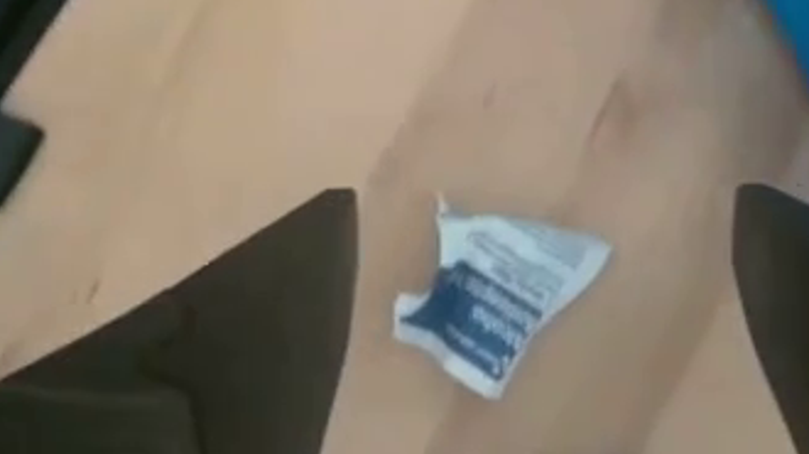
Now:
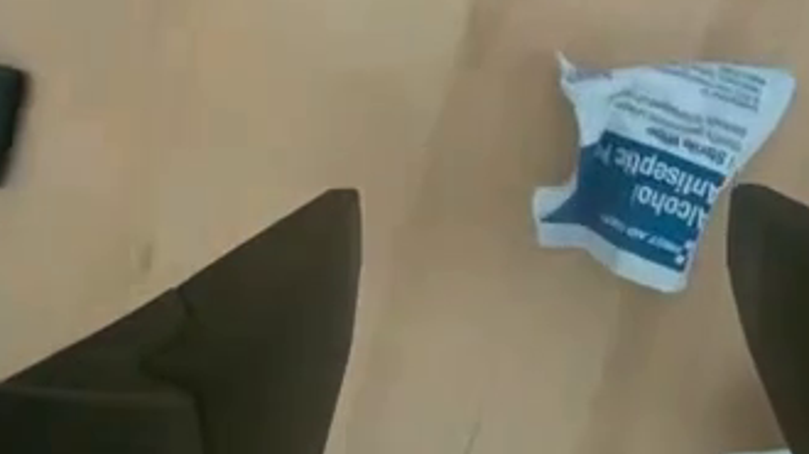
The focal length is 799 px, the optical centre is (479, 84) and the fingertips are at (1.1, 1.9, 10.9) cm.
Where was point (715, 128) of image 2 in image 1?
[541, 275]
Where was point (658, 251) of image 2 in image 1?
[481, 360]
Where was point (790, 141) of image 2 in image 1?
[598, 298]
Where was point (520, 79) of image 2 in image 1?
[408, 210]
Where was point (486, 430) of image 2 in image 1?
out of view
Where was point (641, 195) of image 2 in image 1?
[476, 314]
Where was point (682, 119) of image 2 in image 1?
[518, 262]
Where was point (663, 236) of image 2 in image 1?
[487, 349]
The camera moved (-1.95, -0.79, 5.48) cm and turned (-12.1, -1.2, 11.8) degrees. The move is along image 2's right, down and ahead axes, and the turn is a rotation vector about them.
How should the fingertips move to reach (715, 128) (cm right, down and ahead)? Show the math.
Match in image 1: (541, 275)
Lens distortion: small
With the camera's turn undone = (541, 275) rotated by (12.1, 1.2, -11.8) degrees = (576, 86)
Parallax in x = 576 − 715 = -139 px
Pixels from centre = 576 − 479 = 97 px
Depth = (focal length × move right − pixels from centre × move ahead) / parallax = (799 × (-1.95) − 97 × 5.48) / (-139) = (-1558.05 − 531.56) / (-139) = -2089.61 / (-139) = 15.0 cm
Right of the camera = (x − centre x) × depth / focal length = (715 − 479) × 15.0 / 799 = 4.4 cm
Down from the camera = (y − centre y) × depth / focal length = (128 − 84) × 15.0 / 799 = 0.8 cm
Offset = (right, down, depth) − fingertips = (4.4, 0.8, 15.0) − (1.1, 1.9, 10.9) = (3.3, -1.1, 4.1) cm
Between the fingers? no
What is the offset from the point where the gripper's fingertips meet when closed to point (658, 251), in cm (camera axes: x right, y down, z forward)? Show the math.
Match in image 1: (481, 360)
Lens distortion: small
With the camera's turn undone = (481, 360) rotated by (12.1, 1.2, -11.8) degrees = (534, 175)
Parallax in x = 534 − 658 = -124 px
Pixels from centre = 534 − 479 = 55 px
Depth = (focal length × move right − pixels from centre × move ahead) / parallax = (799 × (-1.95) − 55 × 5.48) / (-124) = (-1558.05 − 301.4) / (-124) = -1859.45 / (-124) = 15.0 cm
Right of the camera = (x − centre x) × depth / focal length = (658 − 479) × 15.0 / 799 = 3.4 cm
Down from the camera = (y − centre y) × depth / focal length = (251 − 84) × 15.0 / 799 = 3.1 cm
Offset = (right, down, depth) − fingertips = (3.4, 3.1, 15.0) − (1.1, 1.9, 10.9) = (2.3, 1.2, 4.1) cm
Between the fingers? no
